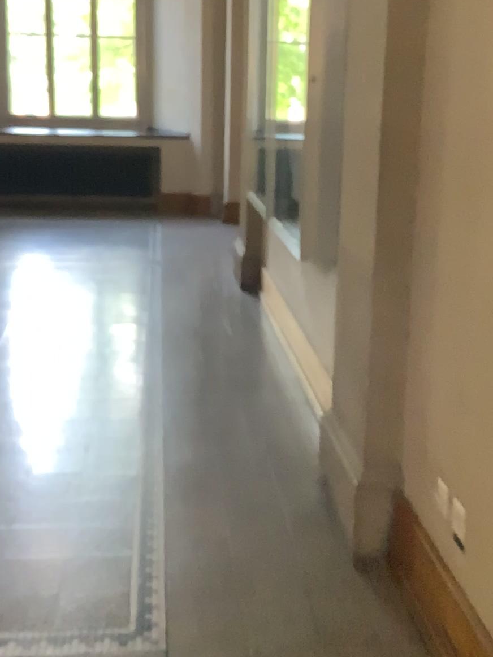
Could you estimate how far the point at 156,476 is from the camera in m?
3.35

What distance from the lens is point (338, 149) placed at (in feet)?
10.6

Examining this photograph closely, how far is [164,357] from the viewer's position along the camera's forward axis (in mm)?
4732

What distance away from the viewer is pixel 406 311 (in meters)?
2.67

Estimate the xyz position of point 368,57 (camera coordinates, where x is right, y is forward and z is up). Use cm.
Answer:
(36, 267, 81)

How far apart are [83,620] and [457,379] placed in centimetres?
117

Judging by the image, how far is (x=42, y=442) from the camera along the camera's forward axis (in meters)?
3.62

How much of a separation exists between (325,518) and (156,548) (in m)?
0.59

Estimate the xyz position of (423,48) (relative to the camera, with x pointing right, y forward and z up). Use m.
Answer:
(0.48, 2.44, 0.77)

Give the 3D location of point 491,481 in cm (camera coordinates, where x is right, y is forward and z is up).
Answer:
(55, 209, -34)

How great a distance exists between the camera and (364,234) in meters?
2.71

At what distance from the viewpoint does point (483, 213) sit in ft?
6.89

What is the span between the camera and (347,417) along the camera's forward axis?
9.66ft

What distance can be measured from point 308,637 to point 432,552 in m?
0.39

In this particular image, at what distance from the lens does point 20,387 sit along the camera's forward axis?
4246 millimetres
